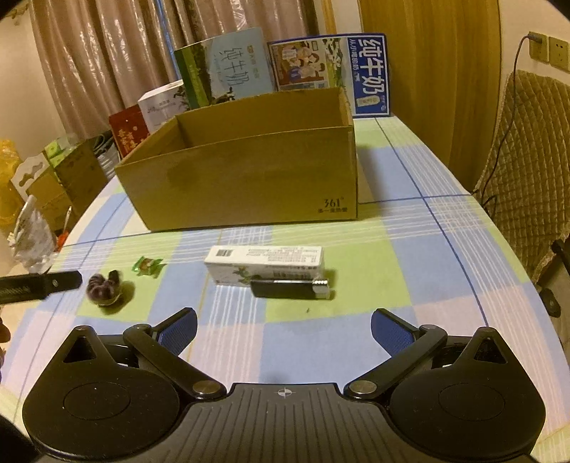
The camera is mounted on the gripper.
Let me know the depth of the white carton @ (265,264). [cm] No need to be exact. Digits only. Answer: 26
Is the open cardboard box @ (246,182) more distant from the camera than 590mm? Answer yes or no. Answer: No.
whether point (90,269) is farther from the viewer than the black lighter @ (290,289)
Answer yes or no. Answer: Yes.
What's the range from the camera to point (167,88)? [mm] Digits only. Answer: 521
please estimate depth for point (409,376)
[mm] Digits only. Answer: 62
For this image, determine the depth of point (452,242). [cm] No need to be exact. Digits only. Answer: 28
